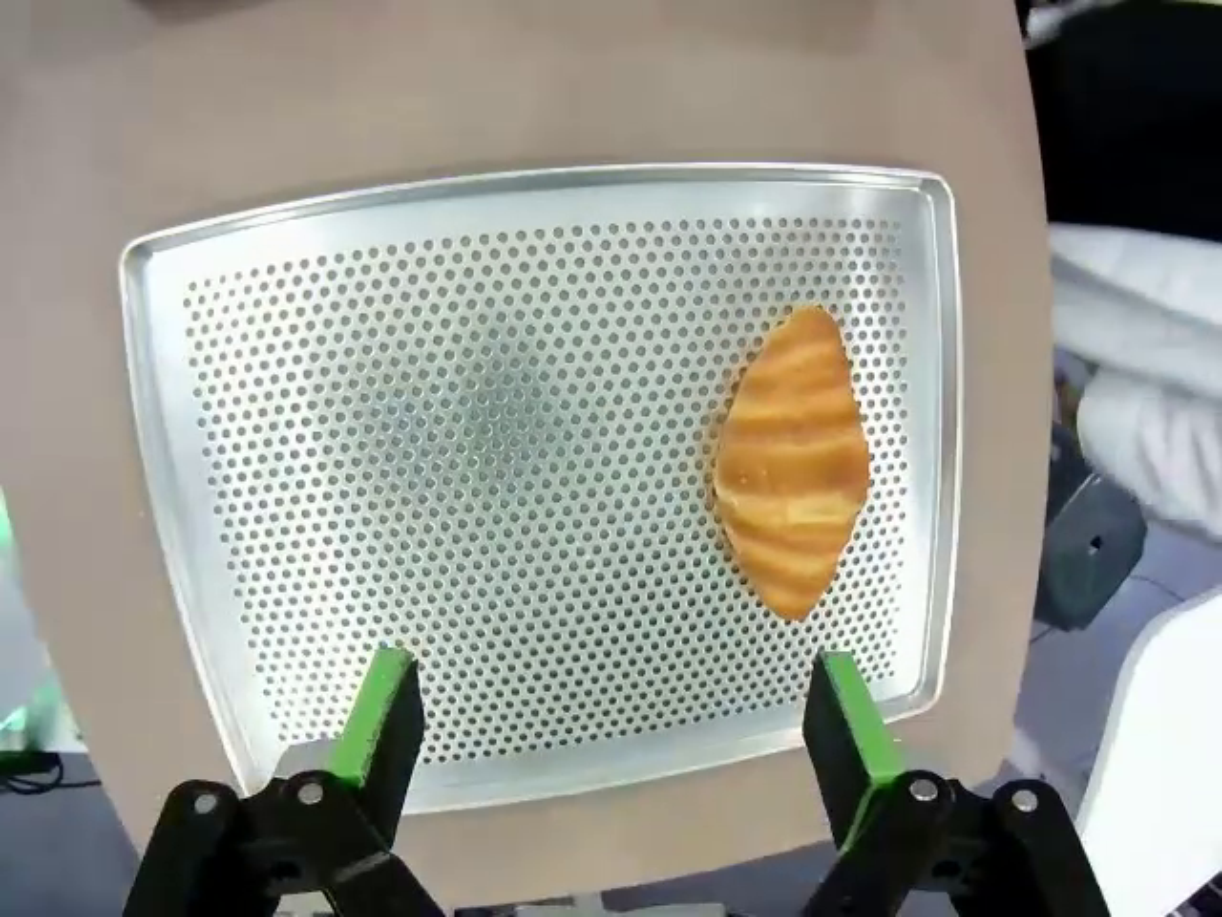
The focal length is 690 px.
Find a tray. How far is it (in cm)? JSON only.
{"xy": [442, 440], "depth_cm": 30.2}
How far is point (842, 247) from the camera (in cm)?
31.5
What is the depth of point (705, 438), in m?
0.324
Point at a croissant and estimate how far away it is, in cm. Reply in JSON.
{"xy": [793, 465], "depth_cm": 28.6}
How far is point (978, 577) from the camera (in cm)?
37.4
